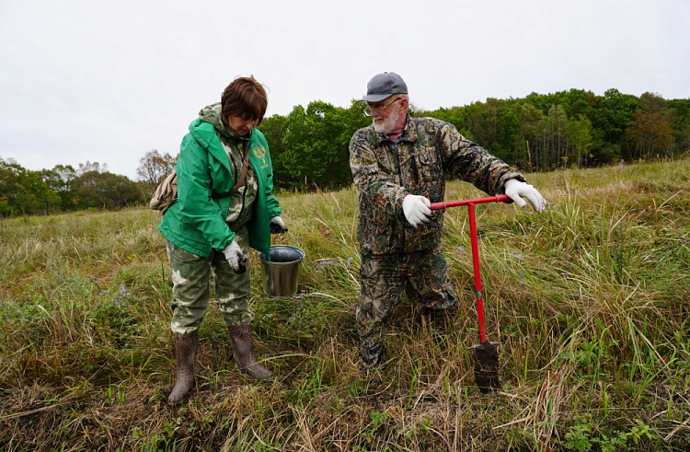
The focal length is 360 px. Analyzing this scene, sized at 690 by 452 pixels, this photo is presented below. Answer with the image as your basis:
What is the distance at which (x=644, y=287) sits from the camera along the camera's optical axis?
256cm

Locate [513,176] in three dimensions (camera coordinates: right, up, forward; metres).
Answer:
(0.97, 0.29, 2.04)

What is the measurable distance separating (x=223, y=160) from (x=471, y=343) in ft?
6.65

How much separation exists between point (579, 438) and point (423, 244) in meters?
1.26

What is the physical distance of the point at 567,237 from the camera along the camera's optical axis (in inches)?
137

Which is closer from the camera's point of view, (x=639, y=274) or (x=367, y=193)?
(x=367, y=193)

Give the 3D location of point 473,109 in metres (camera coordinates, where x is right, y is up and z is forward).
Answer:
(16.32, 14.86, 45.16)

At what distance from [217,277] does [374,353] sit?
1.20 m

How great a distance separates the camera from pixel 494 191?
2.18 meters

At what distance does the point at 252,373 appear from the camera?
243 cm

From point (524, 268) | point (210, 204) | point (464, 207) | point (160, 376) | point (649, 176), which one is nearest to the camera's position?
point (210, 204)

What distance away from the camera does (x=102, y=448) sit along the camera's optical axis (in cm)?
201

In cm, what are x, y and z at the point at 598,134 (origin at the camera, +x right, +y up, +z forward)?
(3311, 1190, 4638)

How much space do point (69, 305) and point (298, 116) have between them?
28.8 meters

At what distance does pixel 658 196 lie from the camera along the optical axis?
435 centimetres

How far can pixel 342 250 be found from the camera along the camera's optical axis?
3.64 metres

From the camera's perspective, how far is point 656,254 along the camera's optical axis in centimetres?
309

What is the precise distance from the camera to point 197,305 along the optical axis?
2.26 m

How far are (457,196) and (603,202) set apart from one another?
82.1 inches

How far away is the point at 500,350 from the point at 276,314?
176cm

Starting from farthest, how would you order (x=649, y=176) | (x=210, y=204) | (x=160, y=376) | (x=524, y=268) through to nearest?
(x=649, y=176)
(x=524, y=268)
(x=160, y=376)
(x=210, y=204)

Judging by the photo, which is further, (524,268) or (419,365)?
(524,268)

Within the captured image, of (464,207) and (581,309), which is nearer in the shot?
(581,309)
